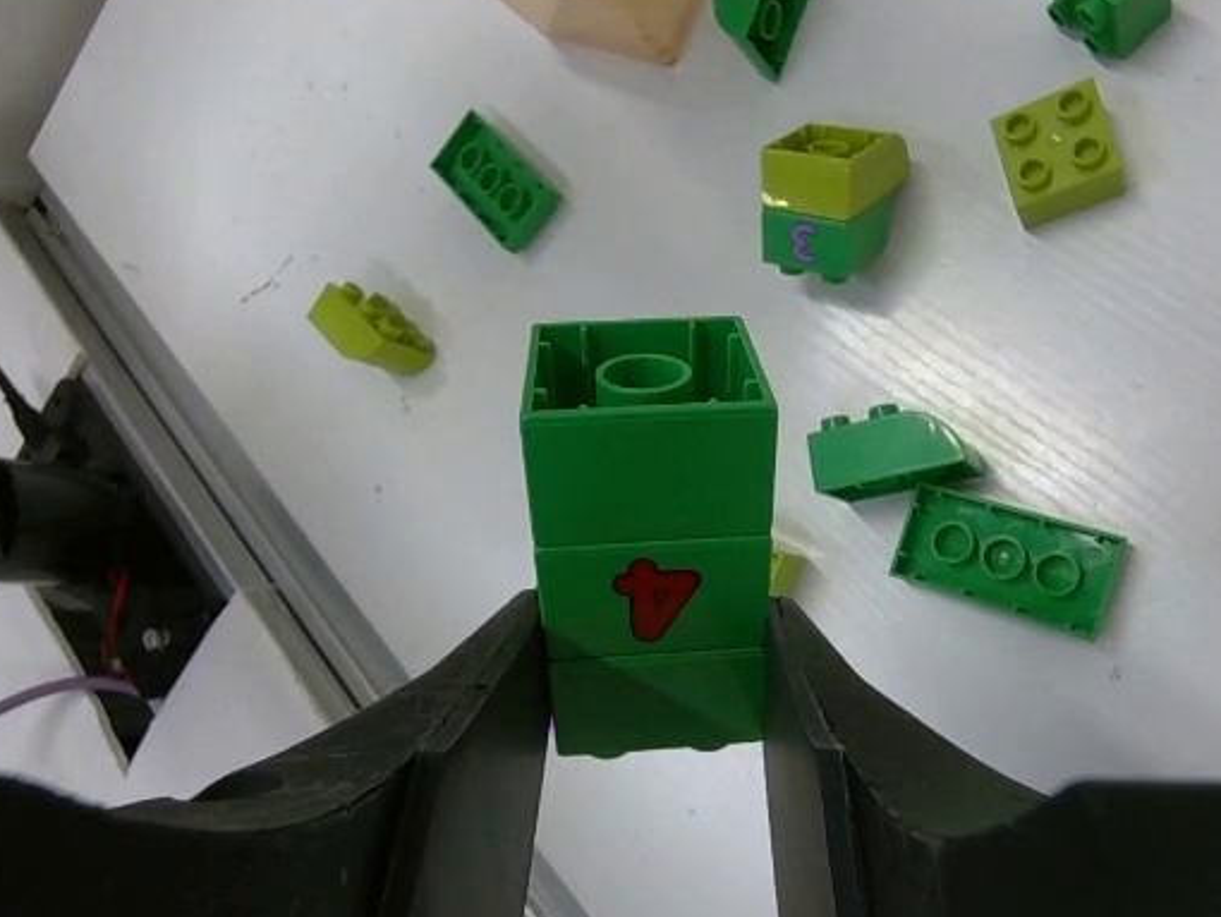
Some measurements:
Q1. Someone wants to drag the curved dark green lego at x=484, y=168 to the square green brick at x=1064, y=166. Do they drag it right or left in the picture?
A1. right

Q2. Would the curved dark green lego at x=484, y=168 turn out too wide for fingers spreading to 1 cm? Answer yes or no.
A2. yes

